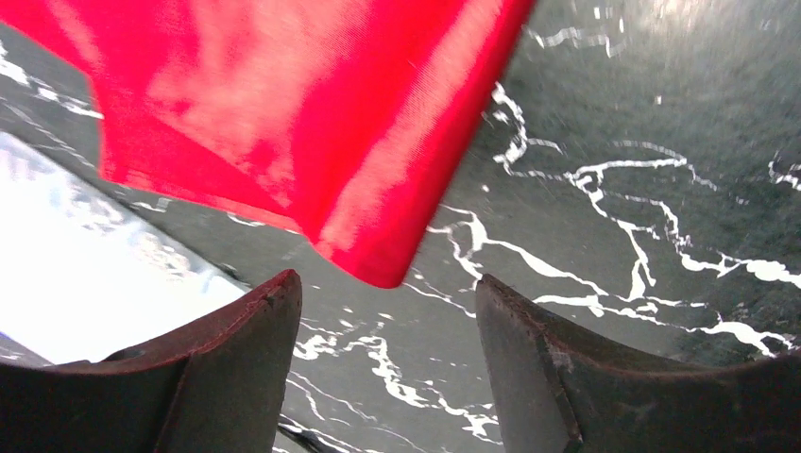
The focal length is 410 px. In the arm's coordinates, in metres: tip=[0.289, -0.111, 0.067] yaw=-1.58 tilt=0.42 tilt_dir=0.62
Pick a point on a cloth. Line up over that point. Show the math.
Cloth: pixel (290, 108)
Where the gripper would land: (411, 223)
Offset right in the picture ≈ -0.058 m
Offset up in the picture ≈ 0.044 m
Picture right, in the arm's axes = (cos(yaw), sin(yaw)) = (cos(-1.58), sin(-1.58)) = (-0.009, -1.000)
Picture up, in the arm's axes = (-sin(yaw), cos(yaw)) = (1.000, -0.009)
Move = offset right × picture right + offset up × picture up = -0.058 × (-0.009, -1.000) + 0.044 × (1.000, -0.009) = (0.045, 0.058) m
Goal = tip + move = (0.289, -0.111) + (0.045, 0.058) = (0.334, -0.053) m
Distance to move = √(0.045² + 0.058²) = 0.073 m
Lined up before moving (within 0.02 m)? 0.073 ≥ 0.02, so no
